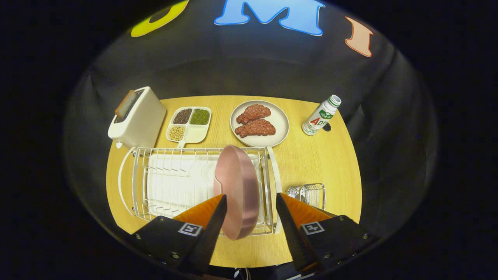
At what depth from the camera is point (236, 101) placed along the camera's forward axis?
0.497m

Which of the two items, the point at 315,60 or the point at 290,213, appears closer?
the point at 290,213

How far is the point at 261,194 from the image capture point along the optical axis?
330 millimetres

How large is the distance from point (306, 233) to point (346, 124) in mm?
963

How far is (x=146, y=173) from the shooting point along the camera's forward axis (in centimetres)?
30.9

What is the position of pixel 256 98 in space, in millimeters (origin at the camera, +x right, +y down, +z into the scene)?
(14, -231, 519)

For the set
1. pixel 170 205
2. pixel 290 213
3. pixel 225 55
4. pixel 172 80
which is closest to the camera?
pixel 290 213

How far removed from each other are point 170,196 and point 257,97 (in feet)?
1.782

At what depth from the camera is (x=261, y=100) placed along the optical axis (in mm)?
466

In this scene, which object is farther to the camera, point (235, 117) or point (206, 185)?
point (235, 117)

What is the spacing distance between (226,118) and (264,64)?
0.903ft

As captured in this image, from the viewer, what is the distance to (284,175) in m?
0.373

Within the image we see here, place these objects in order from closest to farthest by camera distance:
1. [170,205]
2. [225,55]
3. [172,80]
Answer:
1. [170,205]
2. [225,55]
3. [172,80]

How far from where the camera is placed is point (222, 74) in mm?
416

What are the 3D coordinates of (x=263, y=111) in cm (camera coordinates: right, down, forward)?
(3.9, -14.4, 45.5)

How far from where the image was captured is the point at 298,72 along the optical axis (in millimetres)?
407

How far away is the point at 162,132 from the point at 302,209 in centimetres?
50.4

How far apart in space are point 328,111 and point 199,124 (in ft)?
1.381

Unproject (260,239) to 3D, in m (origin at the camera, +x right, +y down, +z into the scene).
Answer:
(0.022, 0.309, 0.268)

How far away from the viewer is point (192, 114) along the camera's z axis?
42.9cm

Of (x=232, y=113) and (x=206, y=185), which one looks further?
(x=232, y=113)

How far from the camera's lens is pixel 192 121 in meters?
0.413

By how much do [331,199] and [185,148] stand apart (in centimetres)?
49.2
